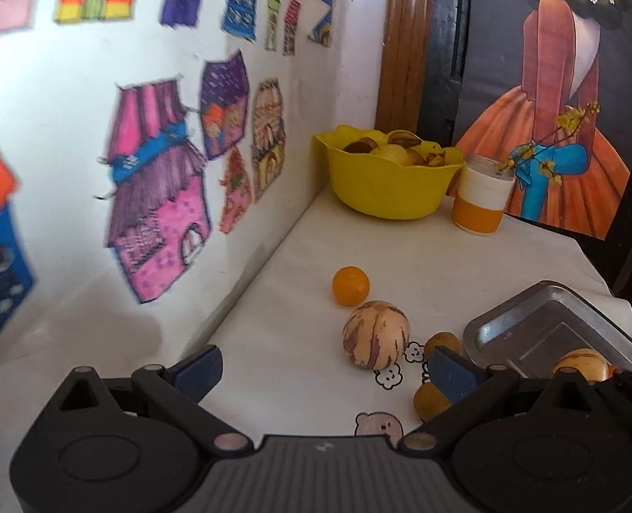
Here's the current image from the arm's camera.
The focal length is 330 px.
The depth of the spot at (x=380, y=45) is 45 cm.
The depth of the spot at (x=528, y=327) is 26 cm.
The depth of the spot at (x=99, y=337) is 12 cm.
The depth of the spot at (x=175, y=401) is 7 cm.
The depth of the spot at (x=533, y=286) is 30 cm.
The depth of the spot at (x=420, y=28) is 42 cm.
